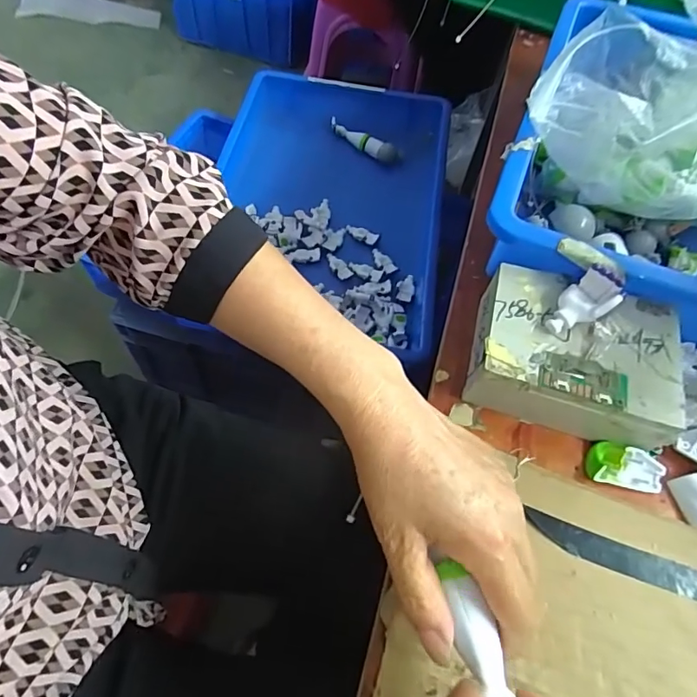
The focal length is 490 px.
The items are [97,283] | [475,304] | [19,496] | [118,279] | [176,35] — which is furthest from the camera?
[176,35]

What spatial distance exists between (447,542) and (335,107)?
34.66 inches

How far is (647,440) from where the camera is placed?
0.34 m

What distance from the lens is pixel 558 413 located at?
1.137 ft

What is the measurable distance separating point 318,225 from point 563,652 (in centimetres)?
65.5

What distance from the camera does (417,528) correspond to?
0.24m

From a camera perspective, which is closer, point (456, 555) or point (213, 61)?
point (456, 555)

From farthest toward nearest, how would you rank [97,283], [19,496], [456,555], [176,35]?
[176,35], [97,283], [456,555], [19,496]

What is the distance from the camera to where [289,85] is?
0.90 meters

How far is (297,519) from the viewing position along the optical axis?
45.1 centimetres

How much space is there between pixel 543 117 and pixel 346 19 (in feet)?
3.62

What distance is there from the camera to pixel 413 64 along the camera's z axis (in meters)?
1.41

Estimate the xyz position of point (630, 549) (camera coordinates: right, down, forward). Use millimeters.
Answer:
(168, 120, 327)

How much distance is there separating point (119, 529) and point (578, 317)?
332 millimetres

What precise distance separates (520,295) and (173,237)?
0.779 feet

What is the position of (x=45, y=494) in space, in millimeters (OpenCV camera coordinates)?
(-153, 73, 238)

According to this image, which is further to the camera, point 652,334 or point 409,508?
point 652,334

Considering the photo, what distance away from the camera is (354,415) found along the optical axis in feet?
0.83

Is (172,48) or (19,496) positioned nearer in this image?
(19,496)

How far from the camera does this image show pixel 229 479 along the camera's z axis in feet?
1.45

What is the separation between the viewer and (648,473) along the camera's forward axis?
0.35m

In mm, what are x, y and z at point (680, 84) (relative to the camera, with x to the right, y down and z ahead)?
(262, -212, 404)

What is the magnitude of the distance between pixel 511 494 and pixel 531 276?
6.72 inches
